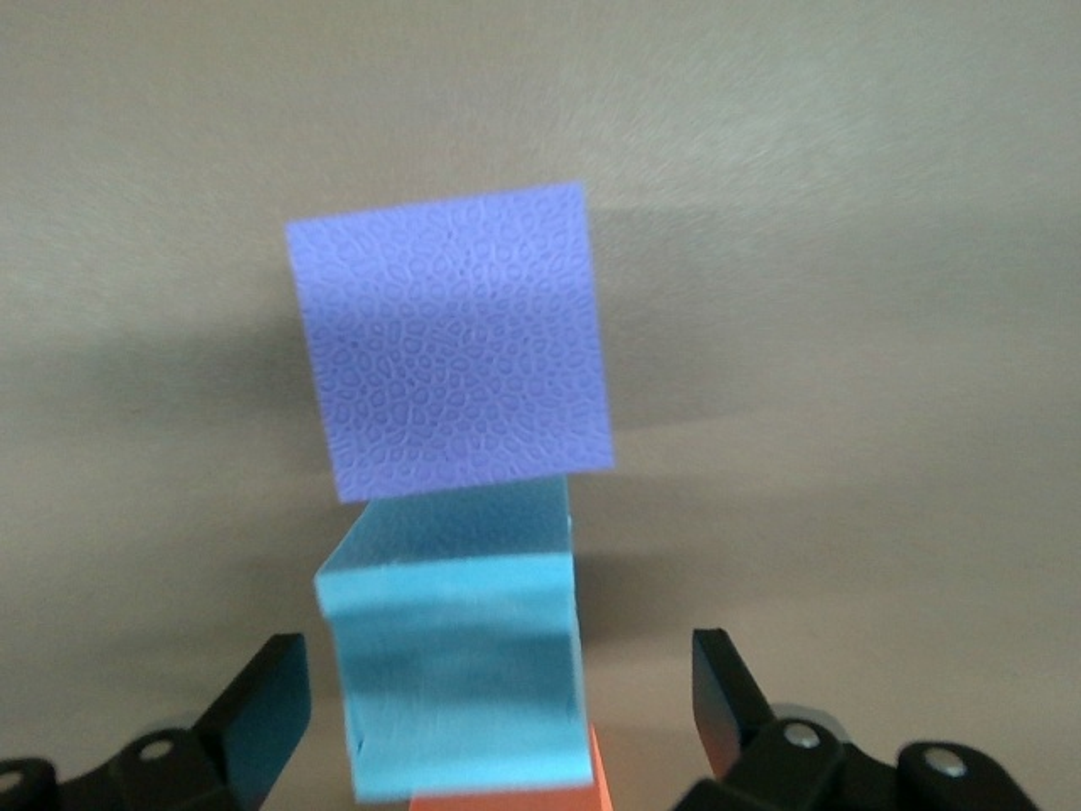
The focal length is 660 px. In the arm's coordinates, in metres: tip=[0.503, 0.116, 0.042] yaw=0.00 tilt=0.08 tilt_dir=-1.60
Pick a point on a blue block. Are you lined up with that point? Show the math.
Blue block: at (458, 678)
Going straight down, the gripper lands at: (501, 646)
Error right in the image ~ -0.006 m
Error up in the image ~ 0.015 m (measured parallel to the ground, though from here the point appears below the landing spot)
Image right, in the arm's axes = (cos(yaw), sin(yaw)) = (cos(0.00), sin(0.00)) = (1.000, 0.000)
Image up, in the arm's axes = (-sin(yaw), cos(yaw)) = (0.000, 1.000)
Move = error right * image right + error up * image up = -0.006 * (1.000, 0.000) + 0.015 * (0.000, 1.000) = (-0.006, 0.015) m
Target = tip + move = (0.503, 0.116) + (-0.006, 0.015) = (0.497, 0.131) m
Distance to move = sqrt((-0.006)**2 + 0.015**2) = 0.016 m
Lined up (within 0.02 m)? 0.016 < 0.02, so yes
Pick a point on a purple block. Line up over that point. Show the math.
Purple block: at (448, 343)
Going straight down, the gripper lands at: (501, 646)
Error right in the image ~ -0.007 m
Error up in the image ~ 0.078 m
Image right, in the arm's axes = (cos(yaw), sin(yaw)) = (cos(0.00), sin(0.00)) = (1.000, 0.000)
Image up, in the arm's axes = (-sin(yaw), cos(yaw)) = (0.000, 1.000)
Move = error right * image right + error up * image up = -0.007 * (1.000, 0.000) + 0.078 * (0.000, 1.000) = (-0.007, 0.078) m
Target = tip + move = (0.503, 0.116) + (-0.007, 0.078) = (0.496, 0.194) m
Distance to move = sqrt((-0.007)**2 + 0.078**2) = 0.078 m
Lined up already (within 0.02 m)? 0.078 >= 0.02, so no
